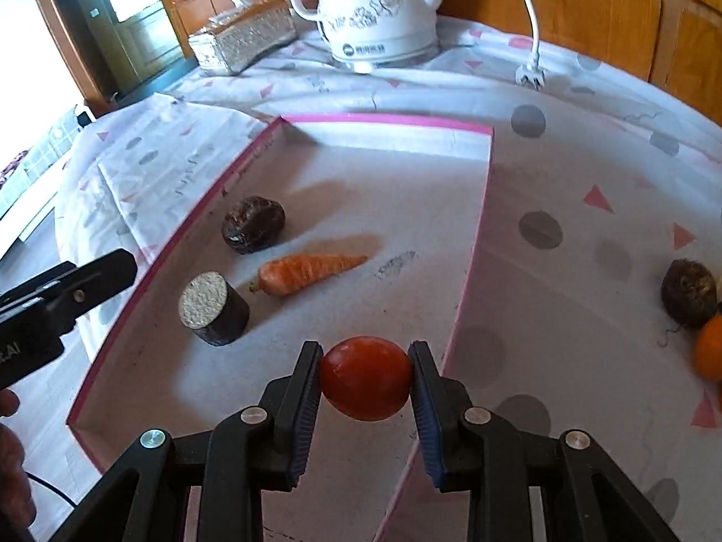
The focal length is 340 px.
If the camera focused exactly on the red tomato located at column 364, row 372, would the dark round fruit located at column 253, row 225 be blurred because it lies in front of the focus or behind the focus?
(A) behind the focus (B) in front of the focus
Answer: (A)
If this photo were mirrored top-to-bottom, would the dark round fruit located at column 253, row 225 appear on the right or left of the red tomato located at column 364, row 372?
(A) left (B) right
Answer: (A)
